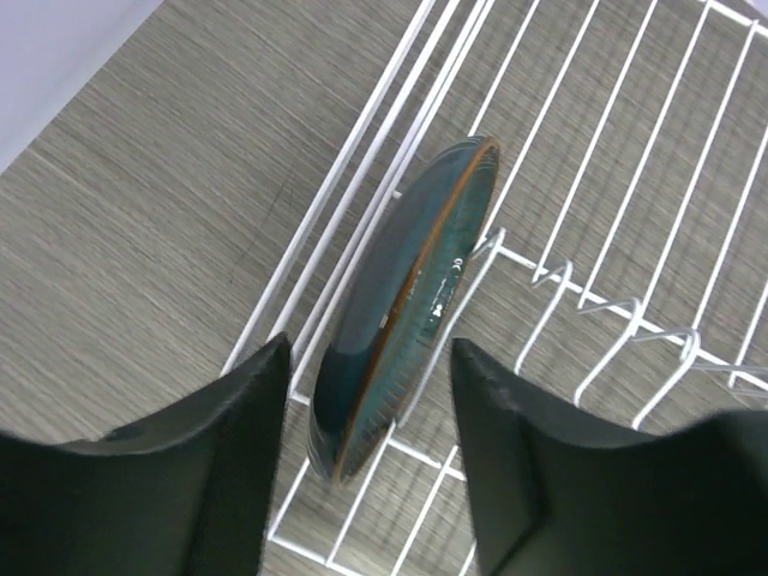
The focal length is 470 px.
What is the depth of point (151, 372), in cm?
23.2
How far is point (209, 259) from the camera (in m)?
0.241
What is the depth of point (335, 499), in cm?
23.7
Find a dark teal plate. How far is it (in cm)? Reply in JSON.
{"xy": [409, 273], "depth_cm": 11.7}
